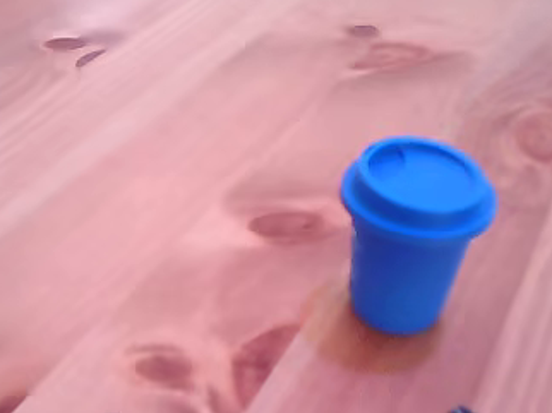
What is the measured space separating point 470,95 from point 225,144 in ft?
0.340

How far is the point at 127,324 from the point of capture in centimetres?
19.7

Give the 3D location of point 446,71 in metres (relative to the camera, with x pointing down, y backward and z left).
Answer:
(-0.055, -0.326, -0.070)

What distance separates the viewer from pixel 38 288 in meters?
0.206

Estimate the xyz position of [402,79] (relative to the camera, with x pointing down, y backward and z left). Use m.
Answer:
(-0.051, -0.318, -0.050)

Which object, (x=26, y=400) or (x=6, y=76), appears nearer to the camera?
(x=26, y=400)

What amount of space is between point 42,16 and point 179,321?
0.205m

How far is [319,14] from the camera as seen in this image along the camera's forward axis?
367 millimetres

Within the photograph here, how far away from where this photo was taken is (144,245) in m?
0.224

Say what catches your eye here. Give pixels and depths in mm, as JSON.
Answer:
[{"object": "small blue coffee capsule", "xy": [417, 239], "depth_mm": 174}]

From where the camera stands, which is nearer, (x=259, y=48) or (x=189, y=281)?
(x=189, y=281)

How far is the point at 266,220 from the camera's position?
0.237m

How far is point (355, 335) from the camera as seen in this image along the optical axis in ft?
0.653

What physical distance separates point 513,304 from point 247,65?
0.157 metres

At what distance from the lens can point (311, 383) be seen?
0.607 feet

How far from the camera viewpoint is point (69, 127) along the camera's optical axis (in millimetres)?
275

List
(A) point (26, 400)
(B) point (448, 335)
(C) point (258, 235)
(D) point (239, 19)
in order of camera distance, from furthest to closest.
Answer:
(D) point (239, 19)
(C) point (258, 235)
(B) point (448, 335)
(A) point (26, 400)

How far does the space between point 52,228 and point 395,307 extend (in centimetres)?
10.4
